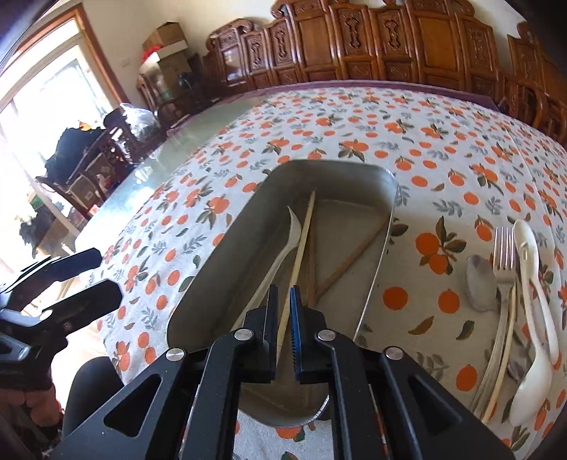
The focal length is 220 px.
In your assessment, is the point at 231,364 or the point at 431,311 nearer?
the point at 231,364

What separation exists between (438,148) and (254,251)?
303mm

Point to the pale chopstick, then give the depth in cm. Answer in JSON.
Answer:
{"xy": [301, 244], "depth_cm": 20.1}

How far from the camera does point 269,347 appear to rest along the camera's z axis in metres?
0.077

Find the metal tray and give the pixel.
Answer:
[375, 269]

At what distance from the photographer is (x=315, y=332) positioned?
0.084 metres

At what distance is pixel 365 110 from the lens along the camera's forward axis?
0.374m

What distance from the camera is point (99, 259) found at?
144mm

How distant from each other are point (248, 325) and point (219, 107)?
917mm

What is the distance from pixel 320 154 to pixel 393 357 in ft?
0.976

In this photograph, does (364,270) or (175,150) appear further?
(175,150)

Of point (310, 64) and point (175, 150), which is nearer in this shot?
point (175, 150)

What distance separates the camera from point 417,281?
15.6 cm

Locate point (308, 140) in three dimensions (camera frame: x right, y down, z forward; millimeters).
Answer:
(44, -169, 346)

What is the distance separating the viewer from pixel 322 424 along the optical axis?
112 mm

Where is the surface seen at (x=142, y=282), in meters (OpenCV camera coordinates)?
(-0.195, 0.061, 0.255)

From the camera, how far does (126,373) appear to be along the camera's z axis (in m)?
0.171

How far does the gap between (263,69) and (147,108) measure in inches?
44.43

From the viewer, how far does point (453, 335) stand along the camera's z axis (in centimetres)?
11.7
